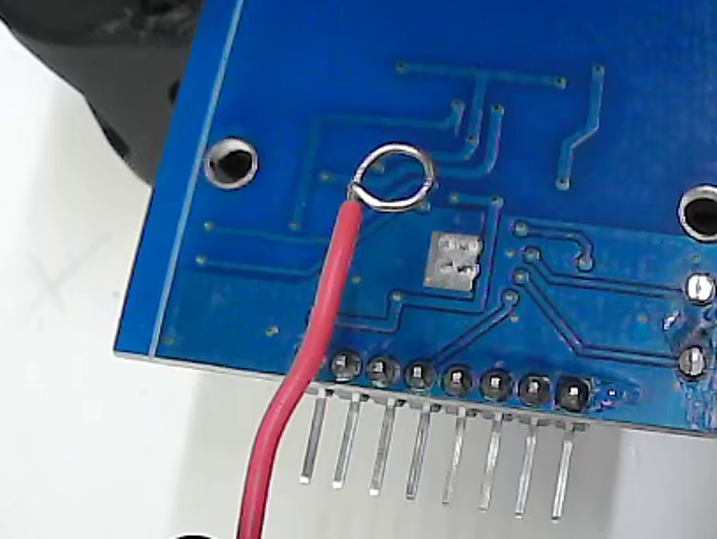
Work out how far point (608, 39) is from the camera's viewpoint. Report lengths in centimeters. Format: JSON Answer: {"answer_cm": 17.5}
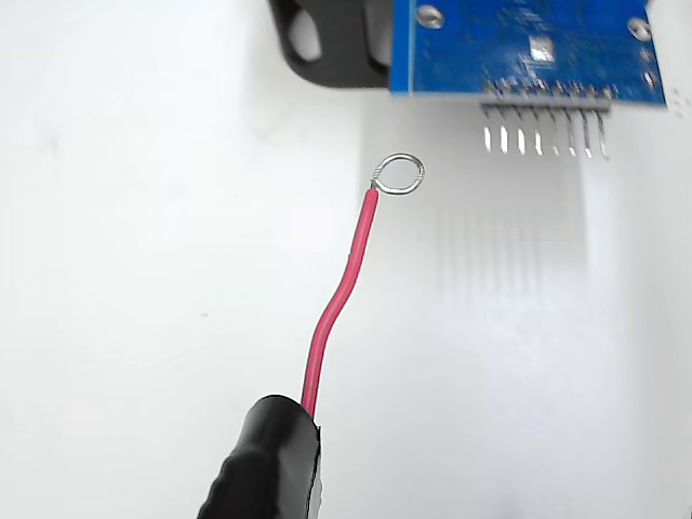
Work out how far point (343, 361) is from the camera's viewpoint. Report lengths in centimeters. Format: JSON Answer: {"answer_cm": 26.3}
